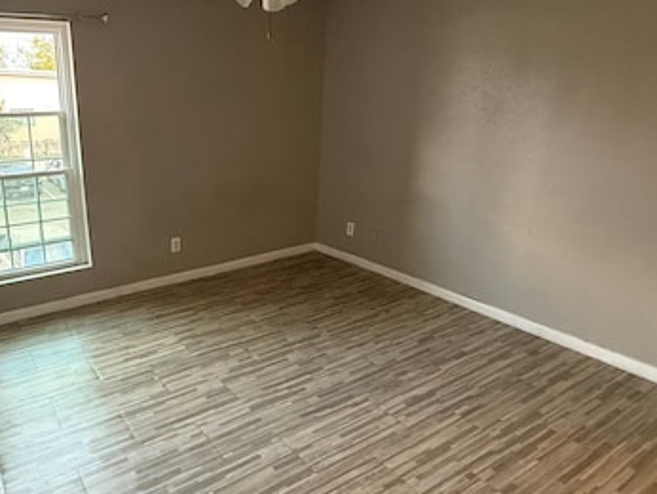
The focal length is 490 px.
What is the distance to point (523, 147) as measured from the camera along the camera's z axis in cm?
349

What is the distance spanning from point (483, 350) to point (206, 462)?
195cm

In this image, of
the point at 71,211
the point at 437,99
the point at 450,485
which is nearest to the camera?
the point at 450,485

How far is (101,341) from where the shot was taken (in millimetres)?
2969

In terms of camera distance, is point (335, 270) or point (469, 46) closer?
point (469, 46)

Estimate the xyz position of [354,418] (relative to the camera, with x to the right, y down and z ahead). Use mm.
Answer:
(90, 854, 2557)

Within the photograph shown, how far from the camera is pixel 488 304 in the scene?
3.87 meters

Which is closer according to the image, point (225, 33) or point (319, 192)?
point (225, 33)

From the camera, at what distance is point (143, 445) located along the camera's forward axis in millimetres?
2162

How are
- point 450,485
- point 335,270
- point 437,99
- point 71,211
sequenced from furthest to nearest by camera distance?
1. point 335,270
2. point 437,99
3. point 71,211
4. point 450,485

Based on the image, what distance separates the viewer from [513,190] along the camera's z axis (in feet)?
11.8

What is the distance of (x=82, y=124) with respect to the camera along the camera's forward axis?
308cm

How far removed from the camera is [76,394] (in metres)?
2.44

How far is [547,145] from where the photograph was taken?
11.1ft

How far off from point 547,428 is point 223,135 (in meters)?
2.90

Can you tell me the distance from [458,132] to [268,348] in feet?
6.76

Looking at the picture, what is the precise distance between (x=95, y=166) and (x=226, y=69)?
133 centimetres

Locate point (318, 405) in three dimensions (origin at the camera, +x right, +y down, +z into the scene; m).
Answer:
(-0.09, 0.82, 2.62)

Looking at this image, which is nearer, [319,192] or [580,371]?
[580,371]

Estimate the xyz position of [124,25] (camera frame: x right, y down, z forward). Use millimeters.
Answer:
(-1434, -1555, 3124)

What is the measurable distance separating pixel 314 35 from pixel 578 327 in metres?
2.98

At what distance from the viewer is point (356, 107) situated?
171 inches

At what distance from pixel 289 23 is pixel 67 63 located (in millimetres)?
1930
